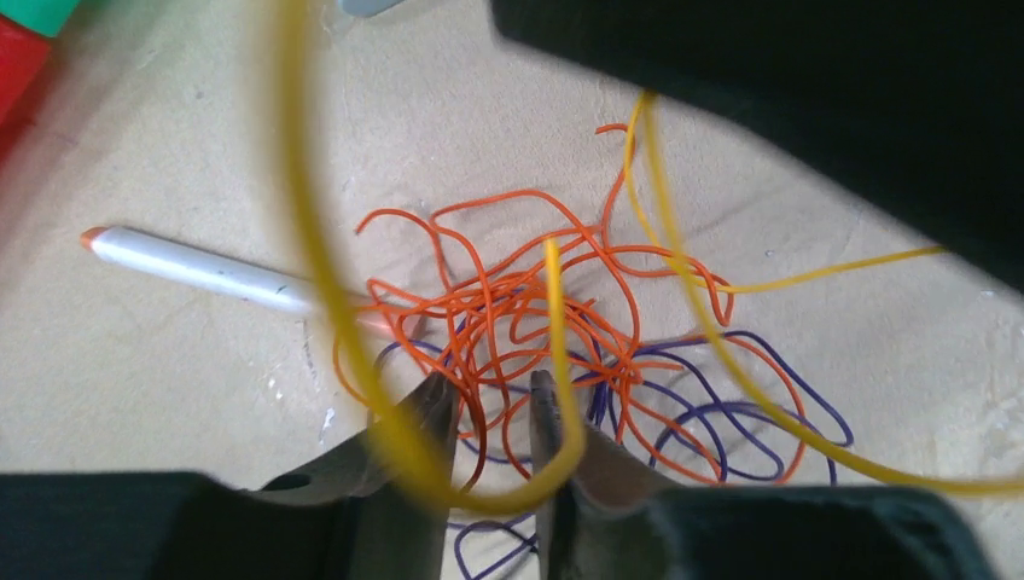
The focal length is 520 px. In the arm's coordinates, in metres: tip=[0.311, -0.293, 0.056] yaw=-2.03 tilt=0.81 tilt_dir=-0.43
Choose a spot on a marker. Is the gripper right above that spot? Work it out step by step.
Marker: pixel (122, 247)
Where the gripper would land: (501, 361)
Offset right in the picture ≈ -0.134 m
Offset up in the picture ≈ 0.040 m
Picture right, in the arm's axes = (cos(yaw), sin(yaw)) = (cos(-2.03), sin(-2.03)) = (-0.443, -0.896)
Picture up, in the arm's axes = (-sin(yaw), cos(yaw)) = (0.896, -0.443)
Move = offset right × picture right + offset up × picture up = -0.134 × (-0.443, -0.896) + 0.040 × (0.896, -0.443) = (0.095, 0.102) m
Goal = tip + move = (0.311, -0.293) + (0.095, 0.102) = (0.406, -0.191) m
Distance to move = √(0.095² + 0.102²) = 0.139 m
Lined up (within 0.02 m)? 0.139 ≥ 0.02, so no
